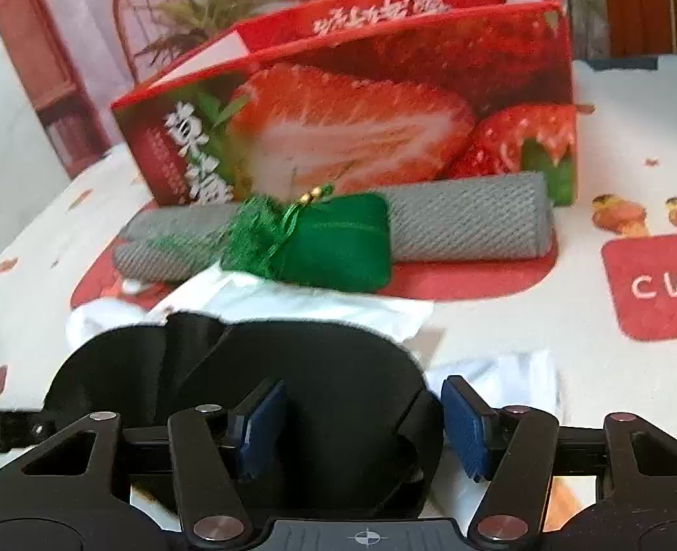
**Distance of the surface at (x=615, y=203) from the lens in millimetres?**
~267 mm

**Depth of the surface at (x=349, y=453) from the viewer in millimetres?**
~132 mm

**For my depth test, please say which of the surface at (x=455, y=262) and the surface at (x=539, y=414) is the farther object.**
the surface at (x=455, y=262)

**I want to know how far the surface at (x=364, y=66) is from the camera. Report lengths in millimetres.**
~251 mm

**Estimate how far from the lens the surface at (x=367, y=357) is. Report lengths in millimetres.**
~152 mm

